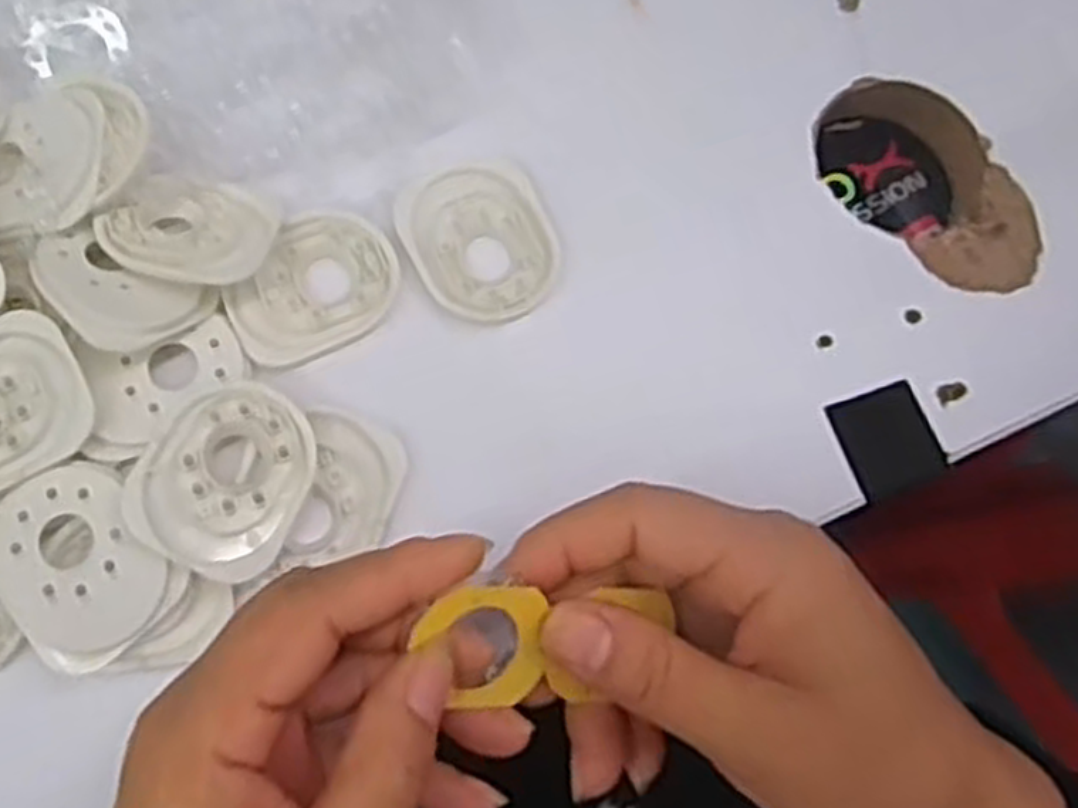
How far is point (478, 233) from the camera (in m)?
0.366
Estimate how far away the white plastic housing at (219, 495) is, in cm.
33.0
